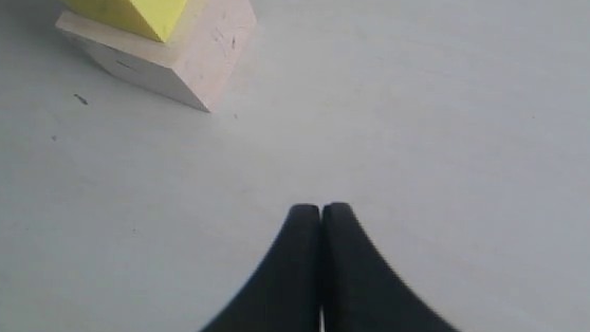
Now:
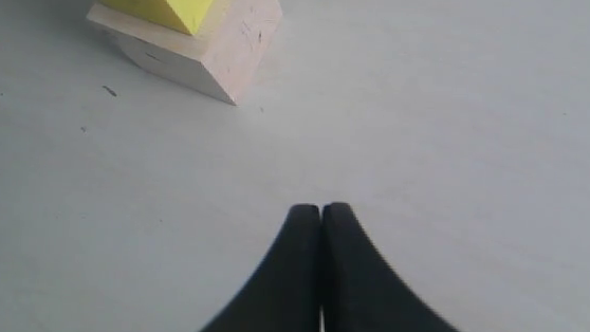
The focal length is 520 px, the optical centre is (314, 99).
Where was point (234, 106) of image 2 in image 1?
[208, 113]
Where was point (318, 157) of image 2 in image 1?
[293, 163]
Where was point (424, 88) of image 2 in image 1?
[397, 93]
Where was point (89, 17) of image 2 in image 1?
[57, 25]
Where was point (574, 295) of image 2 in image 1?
[545, 295]
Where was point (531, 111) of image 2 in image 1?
[501, 115]
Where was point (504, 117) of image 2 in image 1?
[476, 121]
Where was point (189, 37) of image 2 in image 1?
[160, 44]
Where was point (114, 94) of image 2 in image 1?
[85, 102]
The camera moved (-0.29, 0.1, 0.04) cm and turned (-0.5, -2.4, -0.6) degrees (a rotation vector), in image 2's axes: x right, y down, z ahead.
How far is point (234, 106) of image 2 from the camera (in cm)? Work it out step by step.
Match in image 1: (208, 113)
Lens distortion: small
Corrected for the turn = (208, 113) rotated by (0.5, 2.4, 0.6) degrees = (230, 107)
Shift in x = 230 - 234 = -4 px, too small to triangulate
Estimated depth: about 36.8 cm
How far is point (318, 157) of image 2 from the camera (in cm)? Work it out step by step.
Match in image 1: (293, 163)
Lens distortion: small
Corrected for the turn = (293, 163) rotated by (0.5, 2.4, 0.6) degrees = (314, 158)
Shift in x = 314 - 318 = -4 px, too small to triangulate
Estimated depth: about 34.7 cm
